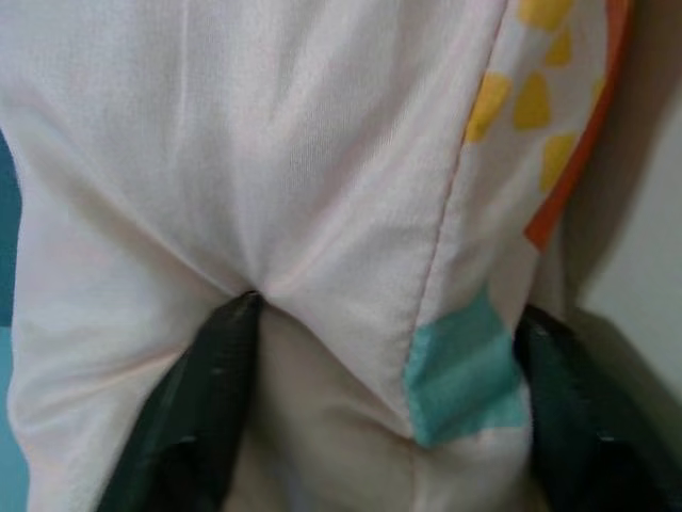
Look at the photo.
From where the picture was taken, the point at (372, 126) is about 70 millimeters away.
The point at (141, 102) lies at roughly 82 millimeters from the camera.
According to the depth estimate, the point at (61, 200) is 98 millimeters from the camera.
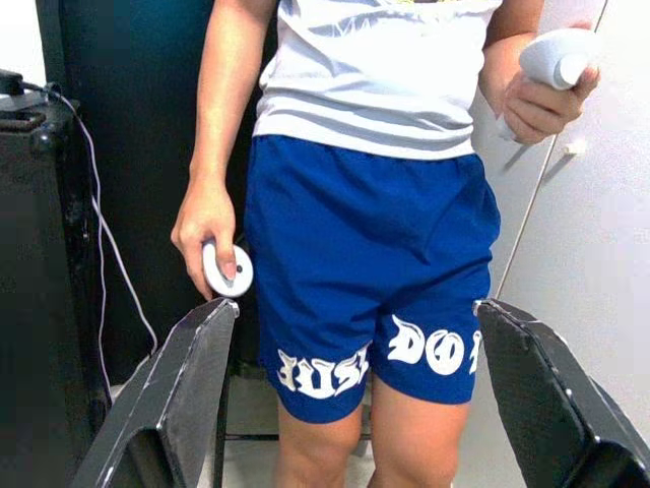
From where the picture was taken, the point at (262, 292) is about 527 millimeters away.
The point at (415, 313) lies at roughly 522 millimeters from the camera.
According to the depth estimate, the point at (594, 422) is 68 millimeters from the camera.
